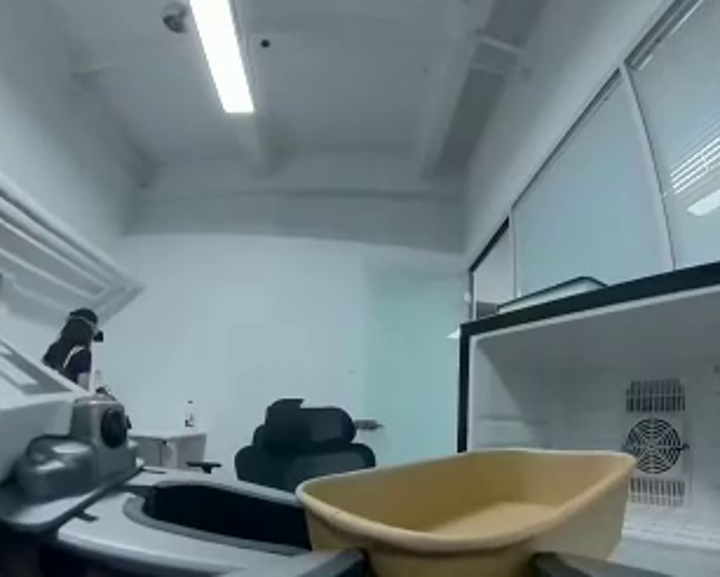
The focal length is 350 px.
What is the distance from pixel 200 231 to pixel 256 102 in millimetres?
1207

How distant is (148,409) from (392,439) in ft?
6.069

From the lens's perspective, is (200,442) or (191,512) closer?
(191,512)

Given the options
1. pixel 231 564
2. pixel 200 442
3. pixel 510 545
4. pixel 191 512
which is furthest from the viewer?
pixel 200 442

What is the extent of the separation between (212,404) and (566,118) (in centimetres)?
277.9

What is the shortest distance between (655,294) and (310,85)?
2.830 m

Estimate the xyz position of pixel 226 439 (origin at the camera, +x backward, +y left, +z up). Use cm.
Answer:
(-242.4, 100.8, -102.9)

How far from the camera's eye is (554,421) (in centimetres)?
50.5

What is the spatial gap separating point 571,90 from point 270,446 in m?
1.941

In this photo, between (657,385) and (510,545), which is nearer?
(510,545)

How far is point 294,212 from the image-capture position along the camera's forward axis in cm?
305.0

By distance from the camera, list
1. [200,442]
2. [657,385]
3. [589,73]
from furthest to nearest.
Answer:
[200,442], [589,73], [657,385]

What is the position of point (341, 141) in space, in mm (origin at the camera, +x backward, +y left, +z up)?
(-3109, 184, 1239)

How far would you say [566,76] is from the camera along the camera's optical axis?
1.474m

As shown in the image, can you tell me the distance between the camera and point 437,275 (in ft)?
9.373

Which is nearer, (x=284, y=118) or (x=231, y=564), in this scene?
(x=231, y=564)

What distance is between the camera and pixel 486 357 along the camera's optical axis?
1.546ft

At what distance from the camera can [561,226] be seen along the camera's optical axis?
1453 mm

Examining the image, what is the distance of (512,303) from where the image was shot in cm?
46.8

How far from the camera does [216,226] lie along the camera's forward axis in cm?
300.7

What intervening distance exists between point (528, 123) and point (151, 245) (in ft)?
9.483

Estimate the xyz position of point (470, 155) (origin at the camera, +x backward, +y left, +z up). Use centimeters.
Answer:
(-299.3, -88.8, 116.9)

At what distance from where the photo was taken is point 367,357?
262.1 cm
